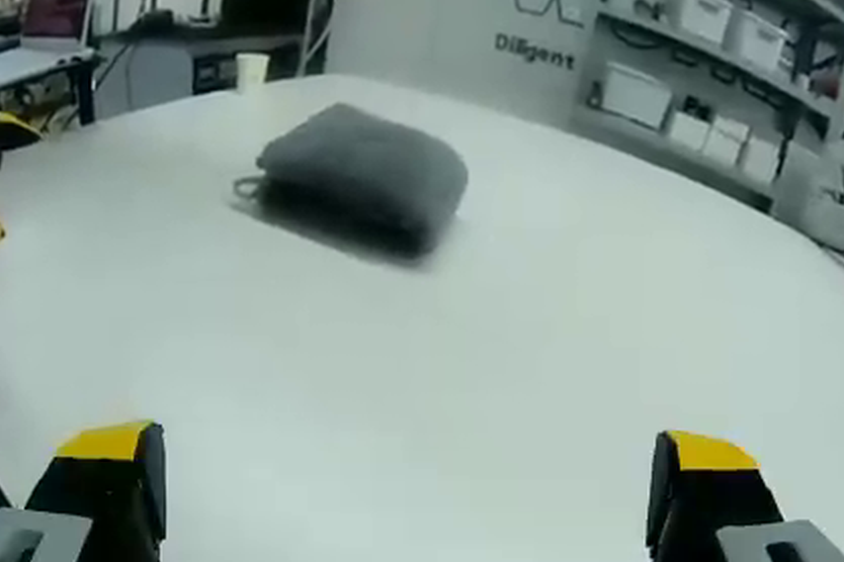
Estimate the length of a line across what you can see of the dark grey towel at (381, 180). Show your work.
True span: about 18.6 cm
Opposite edges: (267, 143), (455, 204)
Apparent span = sqrt((455 - 267)^2 + (204 - 143)^2) = 198 px
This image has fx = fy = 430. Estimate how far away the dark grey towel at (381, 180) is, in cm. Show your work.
Distance from the camera = focal length * true span / apparent span = 430 * 18.6 / 198 = 40.4 cm
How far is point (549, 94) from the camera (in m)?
2.49
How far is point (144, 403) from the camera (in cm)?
19.8
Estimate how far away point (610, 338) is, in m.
0.32
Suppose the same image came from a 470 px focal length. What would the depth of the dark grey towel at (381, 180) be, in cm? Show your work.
Distance from the camera = focal length * true span / apparent span = 470 * 18.6 / 198 = 44.2 cm
